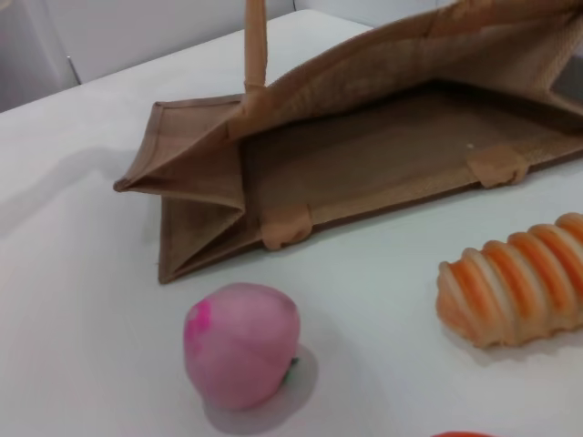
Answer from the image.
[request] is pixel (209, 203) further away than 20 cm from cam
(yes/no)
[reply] yes
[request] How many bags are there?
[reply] Just one
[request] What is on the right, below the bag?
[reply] A ridged, bread-like item
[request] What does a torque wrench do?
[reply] It tightens a bolt or nut to a chosen torque.
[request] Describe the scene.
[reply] An open brown bag lies on its side on a white surface. In front of it are a pink, peach-like fruit and a ridged, bread-like item in orange and cream. The edge of something red shows at the bottom of the picture.
